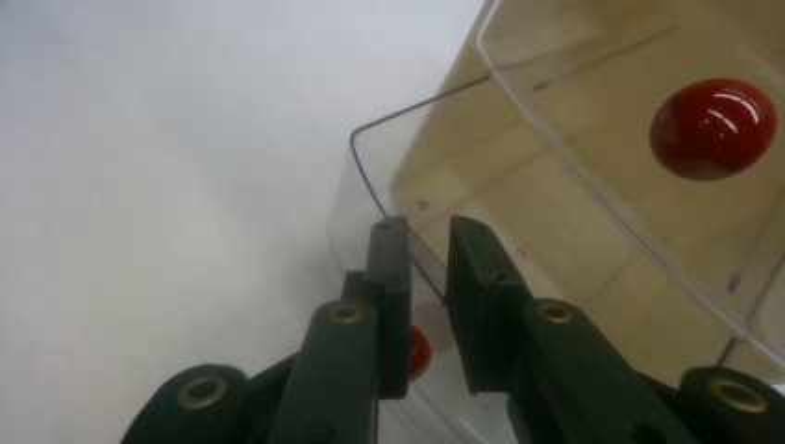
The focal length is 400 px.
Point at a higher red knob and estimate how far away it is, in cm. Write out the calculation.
Location: (713, 126)
Endpoints: (690, 84), (735, 173)
Apparent span = √((735 - 690)² + (173 - 84)²) = 100 px
Actual span ≈ 1.7 cm
Depth = focal length · actual span / apparent span = 400 · 1.7 / 100 = 6.8 cm
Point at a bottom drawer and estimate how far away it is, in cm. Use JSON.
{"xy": [519, 206], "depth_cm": 21.9}
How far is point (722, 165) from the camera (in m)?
0.068
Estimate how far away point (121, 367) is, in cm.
14.2
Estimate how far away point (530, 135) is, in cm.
25.0
